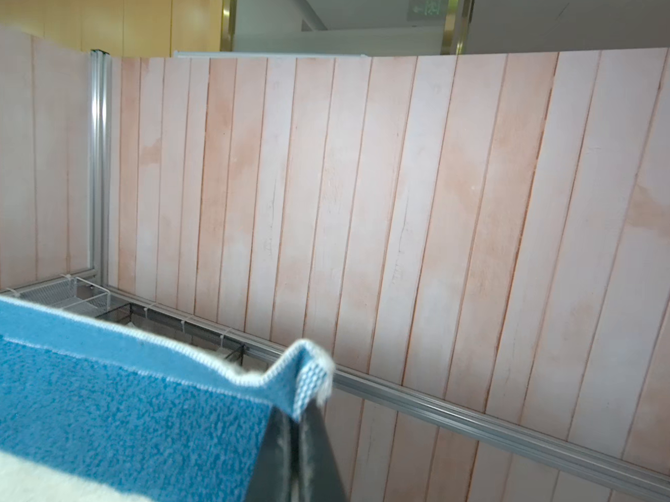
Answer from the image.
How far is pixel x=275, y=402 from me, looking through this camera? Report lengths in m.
Looks like 0.096 metres.
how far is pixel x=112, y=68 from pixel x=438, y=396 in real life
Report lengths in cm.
99.9 centimetres
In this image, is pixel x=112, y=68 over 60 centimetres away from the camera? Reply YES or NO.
YES.
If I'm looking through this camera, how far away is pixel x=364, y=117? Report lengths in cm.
Looks like 62.7 centimetres.
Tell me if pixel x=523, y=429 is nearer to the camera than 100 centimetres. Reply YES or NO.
YES.
